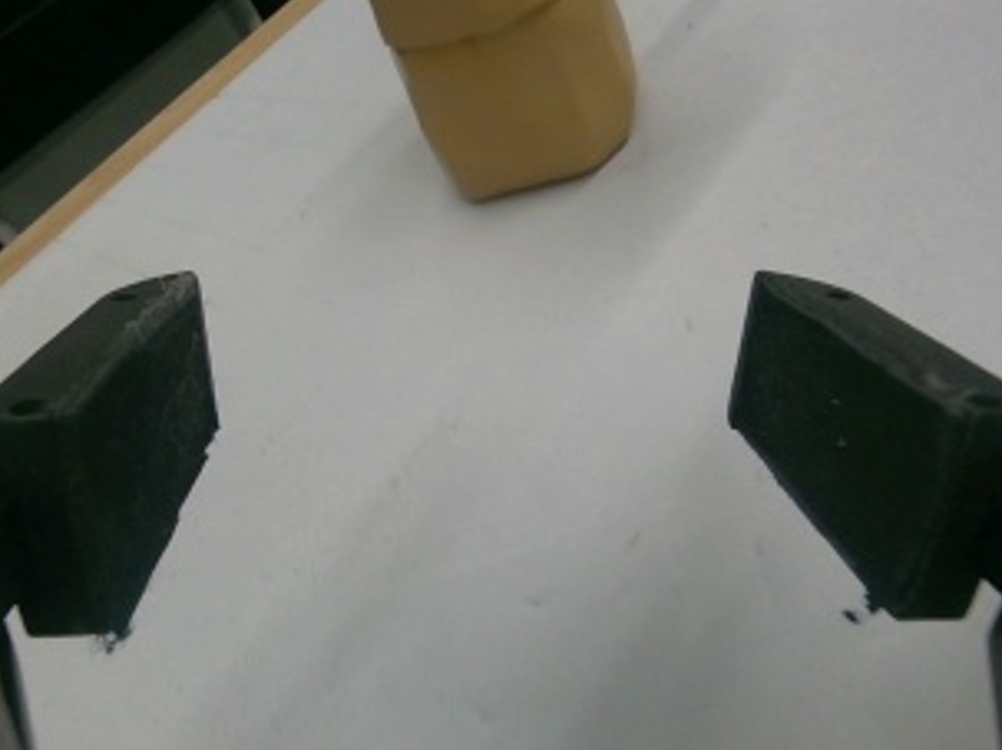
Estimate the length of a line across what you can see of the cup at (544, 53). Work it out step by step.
True size ≈ 6.7 cm
Edges: (408, 88), (626, 33)
Apparent size = √((626 − 408)² + (88 − 33)²) = 225 px
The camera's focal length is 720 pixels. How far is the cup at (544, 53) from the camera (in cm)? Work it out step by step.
Distance = focal length × true size ÷ apparent size = 720 × 6.7 ÷ 225 = 21.4 cm
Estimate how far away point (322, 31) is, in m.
0.41
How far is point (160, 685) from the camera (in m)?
0.17
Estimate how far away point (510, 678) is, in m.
0.14
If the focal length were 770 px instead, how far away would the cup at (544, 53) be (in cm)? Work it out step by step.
Distance = focal length × true size ÷ apparent size = 770 × 6.7 ÷ 225 = 22.9 cm
